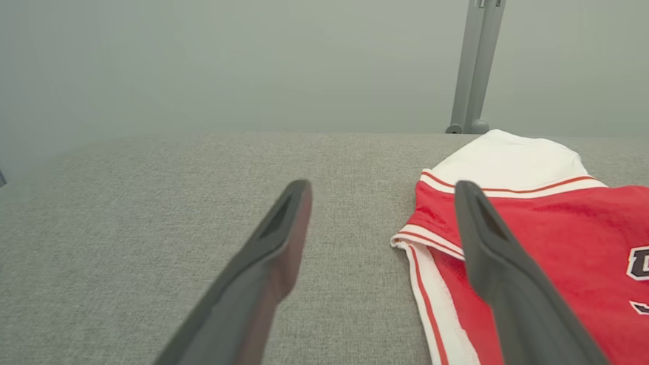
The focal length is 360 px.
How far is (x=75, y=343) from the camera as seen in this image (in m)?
0.213

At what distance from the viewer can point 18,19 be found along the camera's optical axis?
0.667 m

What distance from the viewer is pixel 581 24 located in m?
0.608

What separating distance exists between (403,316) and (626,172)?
0.949 feet

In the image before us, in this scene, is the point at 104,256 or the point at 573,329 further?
the point at 104,256

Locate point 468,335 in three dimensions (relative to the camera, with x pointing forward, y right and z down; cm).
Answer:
(18.9, 7.8, 8.3)

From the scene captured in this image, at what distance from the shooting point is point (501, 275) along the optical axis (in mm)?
73

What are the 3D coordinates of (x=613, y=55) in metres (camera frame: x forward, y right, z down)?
(0.631, 0.568, -0.251)

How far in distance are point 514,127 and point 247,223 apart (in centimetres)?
66.4

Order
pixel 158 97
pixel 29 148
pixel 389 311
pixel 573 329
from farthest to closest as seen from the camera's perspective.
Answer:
1. pixel 29 148
2. pixel 158 97
3. pixel 389 311
4. pixel 573 329

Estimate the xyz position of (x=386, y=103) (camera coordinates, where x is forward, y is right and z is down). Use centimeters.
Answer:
(71.4, 12.7, -15.9)

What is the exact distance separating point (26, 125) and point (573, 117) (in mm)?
1132

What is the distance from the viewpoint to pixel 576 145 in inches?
14.94

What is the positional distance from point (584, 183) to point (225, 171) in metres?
0.311

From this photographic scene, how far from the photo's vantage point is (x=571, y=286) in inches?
7.94

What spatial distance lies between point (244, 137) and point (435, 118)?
17.65 inches

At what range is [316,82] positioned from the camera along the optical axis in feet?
2.294

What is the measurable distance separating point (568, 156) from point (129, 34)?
2.347 feet

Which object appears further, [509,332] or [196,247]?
[196,247]

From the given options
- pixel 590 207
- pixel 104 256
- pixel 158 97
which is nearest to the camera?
pixel 590 207

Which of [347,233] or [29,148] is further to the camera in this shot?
[29,148]

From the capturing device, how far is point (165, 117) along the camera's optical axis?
0.757 metres

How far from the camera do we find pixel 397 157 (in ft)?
1.178
